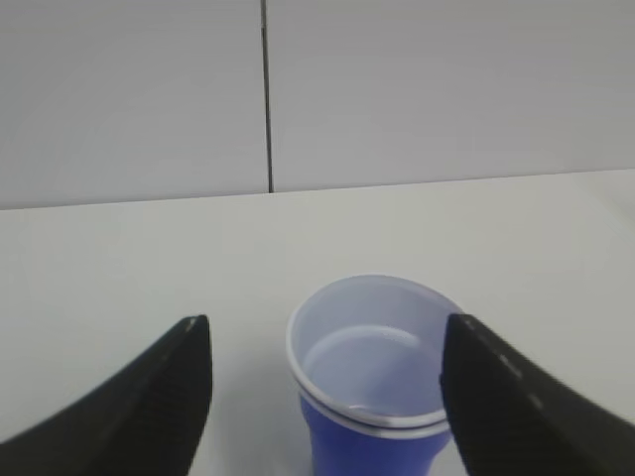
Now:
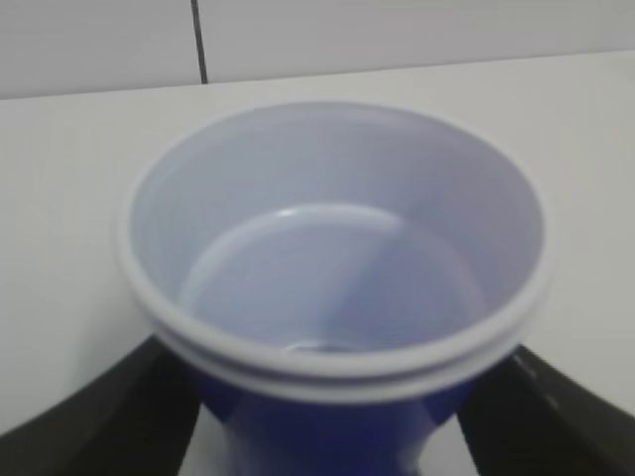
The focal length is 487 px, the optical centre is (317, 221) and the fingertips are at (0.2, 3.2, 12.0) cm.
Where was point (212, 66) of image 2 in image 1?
[278, 180]
